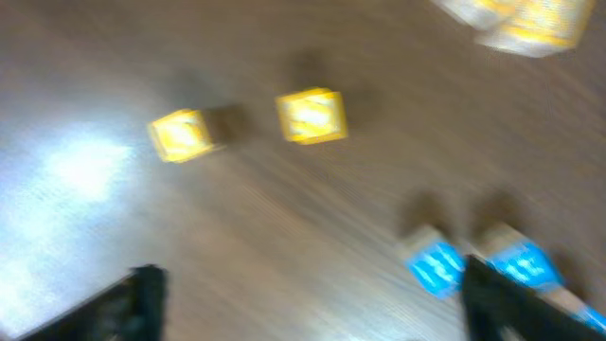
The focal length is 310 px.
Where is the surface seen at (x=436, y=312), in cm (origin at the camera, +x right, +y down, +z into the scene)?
(10.6, 11.3, 24.4)

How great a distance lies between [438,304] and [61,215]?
33.7 cm

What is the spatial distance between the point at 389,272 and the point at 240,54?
0.205 m

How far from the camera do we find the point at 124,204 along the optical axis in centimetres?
26.7

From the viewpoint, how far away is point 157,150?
0.254 meters

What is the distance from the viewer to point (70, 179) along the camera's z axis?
270 millimetres

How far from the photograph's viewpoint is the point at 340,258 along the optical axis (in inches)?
9.76

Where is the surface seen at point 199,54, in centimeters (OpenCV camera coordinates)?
(-8.0, -9.0, 23.6)

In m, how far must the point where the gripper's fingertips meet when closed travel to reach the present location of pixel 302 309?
0.185

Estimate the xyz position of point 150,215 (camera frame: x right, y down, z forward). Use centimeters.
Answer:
(-13.3, 3.9, 26.5)

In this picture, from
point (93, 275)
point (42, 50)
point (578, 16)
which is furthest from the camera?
point (93, 275)

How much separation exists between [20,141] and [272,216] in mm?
236

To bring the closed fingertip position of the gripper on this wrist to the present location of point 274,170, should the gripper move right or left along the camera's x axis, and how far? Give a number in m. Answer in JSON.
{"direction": "left", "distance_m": 0.022}

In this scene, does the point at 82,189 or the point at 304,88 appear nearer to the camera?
the point at 304,88

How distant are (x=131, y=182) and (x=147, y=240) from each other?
5.3 centimetres

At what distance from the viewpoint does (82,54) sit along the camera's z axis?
0.249m

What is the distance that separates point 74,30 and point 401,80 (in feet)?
0.860

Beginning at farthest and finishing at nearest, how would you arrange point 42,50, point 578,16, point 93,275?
1. point 93,275
2. point 42,50
3. point 578,16

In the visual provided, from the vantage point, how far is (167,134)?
0.714 ft

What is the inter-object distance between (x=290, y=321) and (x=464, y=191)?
0.177 metres

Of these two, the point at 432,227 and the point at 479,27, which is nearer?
the point at 479,27

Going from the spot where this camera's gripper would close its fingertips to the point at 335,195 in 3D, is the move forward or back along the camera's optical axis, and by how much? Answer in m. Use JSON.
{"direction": "forward", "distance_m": 0.144}

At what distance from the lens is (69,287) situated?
29.0 centimetres

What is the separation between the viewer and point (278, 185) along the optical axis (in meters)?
0.245

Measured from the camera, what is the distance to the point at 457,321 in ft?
0.797

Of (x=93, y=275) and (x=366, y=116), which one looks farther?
(x=93, y=275)

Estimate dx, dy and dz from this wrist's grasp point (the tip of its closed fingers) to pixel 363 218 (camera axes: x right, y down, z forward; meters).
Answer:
(0.048, 0.003, 0.144)
